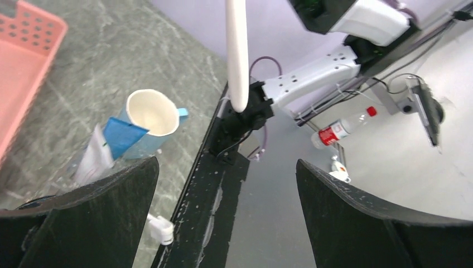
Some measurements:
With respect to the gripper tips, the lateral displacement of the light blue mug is 0.14 meters left.
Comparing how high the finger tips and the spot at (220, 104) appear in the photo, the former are lower.
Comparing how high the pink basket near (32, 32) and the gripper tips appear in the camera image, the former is higher.
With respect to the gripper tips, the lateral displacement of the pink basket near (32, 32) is 0.32 meters left.
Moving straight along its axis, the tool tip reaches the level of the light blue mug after 0.21 meters.
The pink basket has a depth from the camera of 0.38 meters.
